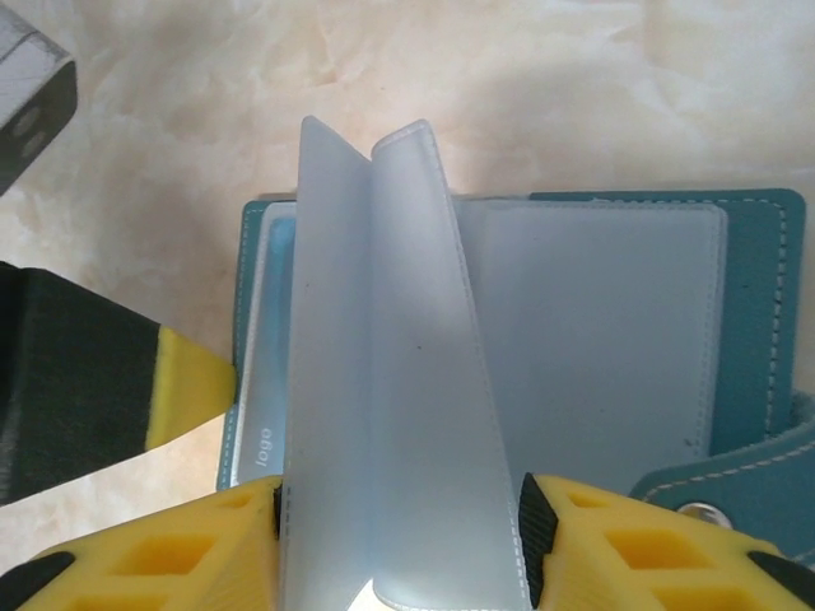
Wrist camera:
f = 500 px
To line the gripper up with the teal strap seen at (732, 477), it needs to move 65 millimetres to the right.
